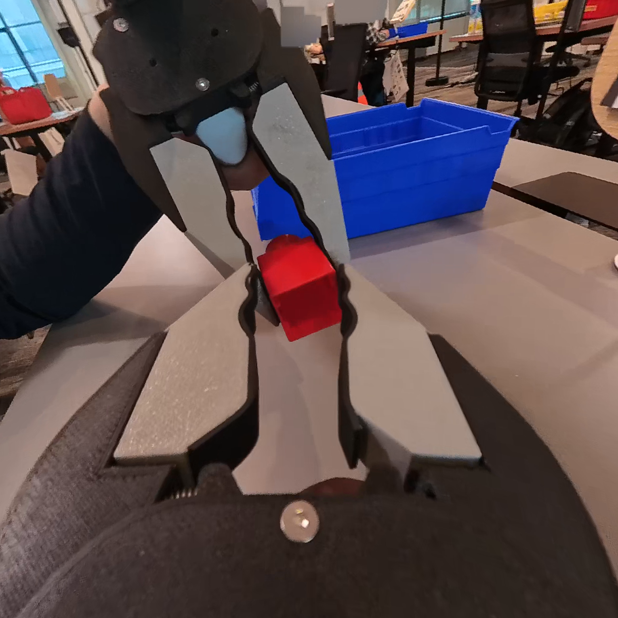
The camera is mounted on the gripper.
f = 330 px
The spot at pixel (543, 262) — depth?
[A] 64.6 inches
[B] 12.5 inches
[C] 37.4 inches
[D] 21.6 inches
B
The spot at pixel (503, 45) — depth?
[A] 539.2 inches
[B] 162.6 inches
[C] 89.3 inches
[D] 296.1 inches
C
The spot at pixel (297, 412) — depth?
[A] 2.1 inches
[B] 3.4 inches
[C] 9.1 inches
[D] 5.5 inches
C
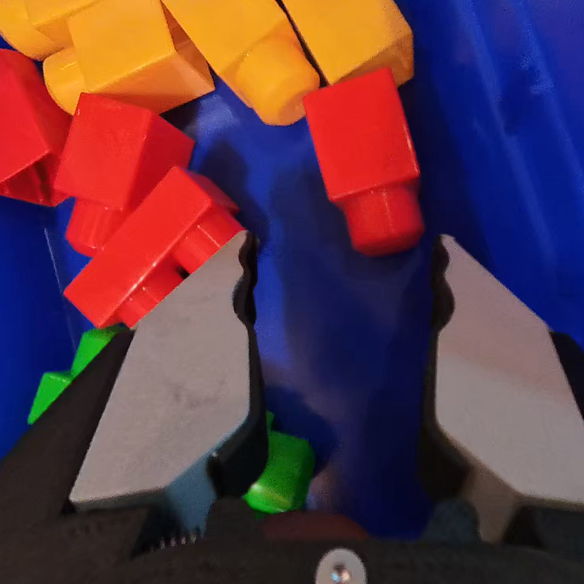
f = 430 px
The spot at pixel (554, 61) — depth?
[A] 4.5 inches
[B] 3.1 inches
B
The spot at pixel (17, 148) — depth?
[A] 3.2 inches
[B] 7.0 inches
B
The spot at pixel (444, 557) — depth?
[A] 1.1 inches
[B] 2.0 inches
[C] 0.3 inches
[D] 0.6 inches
B
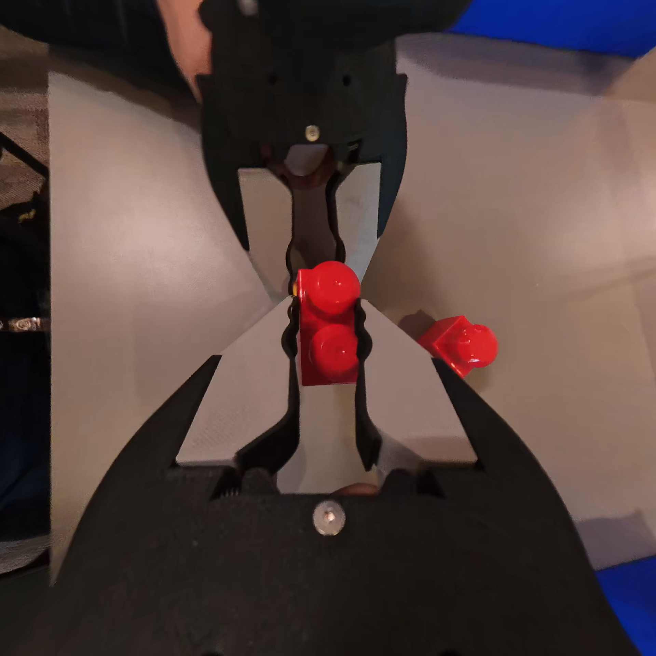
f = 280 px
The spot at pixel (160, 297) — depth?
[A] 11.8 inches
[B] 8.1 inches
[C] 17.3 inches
B
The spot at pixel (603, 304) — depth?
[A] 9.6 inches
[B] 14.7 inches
A
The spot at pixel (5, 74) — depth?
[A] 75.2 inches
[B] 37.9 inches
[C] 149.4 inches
B
